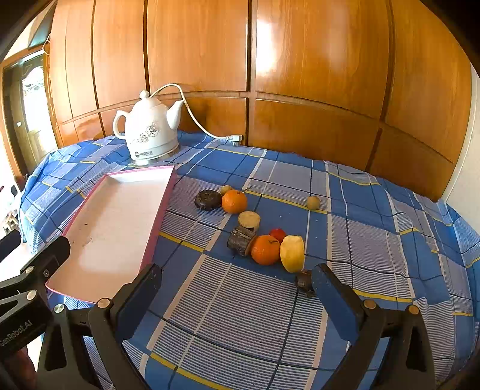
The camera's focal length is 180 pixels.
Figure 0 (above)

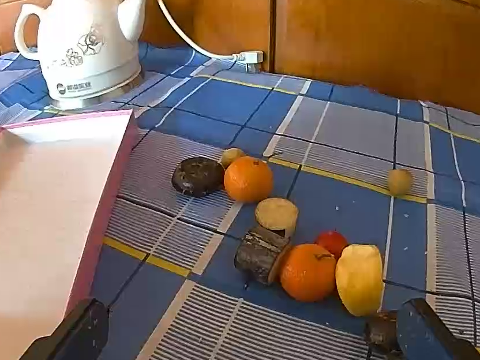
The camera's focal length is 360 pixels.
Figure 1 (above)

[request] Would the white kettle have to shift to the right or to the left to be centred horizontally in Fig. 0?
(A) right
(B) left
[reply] A
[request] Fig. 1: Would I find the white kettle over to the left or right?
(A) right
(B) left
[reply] B
